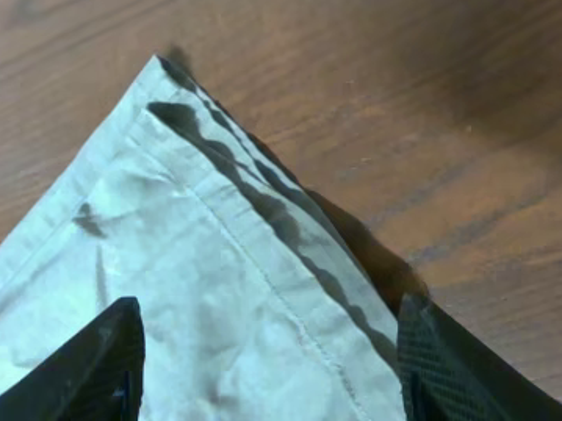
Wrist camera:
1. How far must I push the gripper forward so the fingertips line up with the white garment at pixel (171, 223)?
About 6.3 inches.
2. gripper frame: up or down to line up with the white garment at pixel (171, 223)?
Down.
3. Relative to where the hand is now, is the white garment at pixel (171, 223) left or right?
Left.
